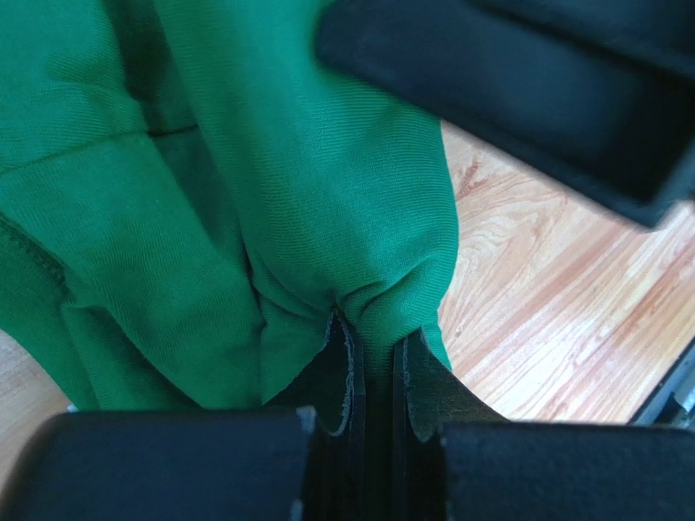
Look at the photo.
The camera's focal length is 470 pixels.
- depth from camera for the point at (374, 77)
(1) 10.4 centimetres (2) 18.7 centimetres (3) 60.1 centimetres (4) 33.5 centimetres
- (1)
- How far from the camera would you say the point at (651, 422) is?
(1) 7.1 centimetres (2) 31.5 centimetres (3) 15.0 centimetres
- (2)
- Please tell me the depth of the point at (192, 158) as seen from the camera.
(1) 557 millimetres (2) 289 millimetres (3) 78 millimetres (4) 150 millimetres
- (4)
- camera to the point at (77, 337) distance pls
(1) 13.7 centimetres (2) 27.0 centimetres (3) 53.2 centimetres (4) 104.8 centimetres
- (1)
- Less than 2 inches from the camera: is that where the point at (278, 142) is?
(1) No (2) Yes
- (1)
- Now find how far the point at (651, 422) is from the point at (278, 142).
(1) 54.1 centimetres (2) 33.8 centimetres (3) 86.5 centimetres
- (2)
